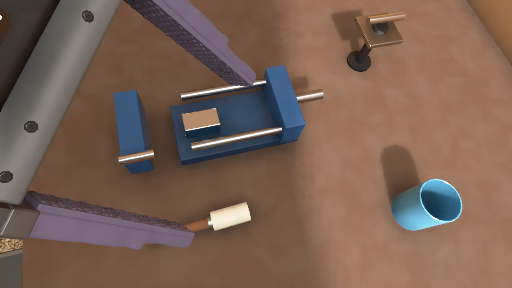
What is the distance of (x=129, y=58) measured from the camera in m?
0.518

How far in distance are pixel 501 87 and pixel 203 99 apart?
54.3 centimetres

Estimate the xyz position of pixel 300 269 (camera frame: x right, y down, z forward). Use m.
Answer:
(0.059, 0.167, 0.414)

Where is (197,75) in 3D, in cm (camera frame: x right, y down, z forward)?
(-9.7, -11.4, 51.8)

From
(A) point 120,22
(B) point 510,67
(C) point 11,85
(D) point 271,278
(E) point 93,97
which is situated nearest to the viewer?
(C) point 11,85

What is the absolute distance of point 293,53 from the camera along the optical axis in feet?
1.827

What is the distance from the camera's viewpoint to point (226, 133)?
18.00 inches

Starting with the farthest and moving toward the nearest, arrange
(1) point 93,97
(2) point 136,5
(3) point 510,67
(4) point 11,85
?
1. (3) point 510,67
2. (1) point 93,97
3. (2) point 136,5
4. (4) point 11,85

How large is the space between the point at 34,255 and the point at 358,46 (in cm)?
59.7

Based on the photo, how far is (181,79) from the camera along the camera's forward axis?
512mm

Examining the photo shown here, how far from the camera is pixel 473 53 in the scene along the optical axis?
60.1 centimetres

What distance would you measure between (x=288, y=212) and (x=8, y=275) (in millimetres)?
871

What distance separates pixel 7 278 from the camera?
84.8cm

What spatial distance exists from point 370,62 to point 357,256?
33.5cm

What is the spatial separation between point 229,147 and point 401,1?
0.487 meters

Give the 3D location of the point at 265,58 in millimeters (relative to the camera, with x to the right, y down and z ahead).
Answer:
(17, -150, 546)

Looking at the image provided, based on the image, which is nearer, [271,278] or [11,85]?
[11,85]

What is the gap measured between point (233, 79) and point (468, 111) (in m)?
0.501

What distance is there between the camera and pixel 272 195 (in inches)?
17.70

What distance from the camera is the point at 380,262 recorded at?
1.403ft

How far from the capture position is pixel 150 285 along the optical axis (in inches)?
15.29

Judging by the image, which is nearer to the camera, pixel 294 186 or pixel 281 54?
pixel 294 186

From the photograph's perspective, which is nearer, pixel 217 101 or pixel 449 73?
pixel 217 101
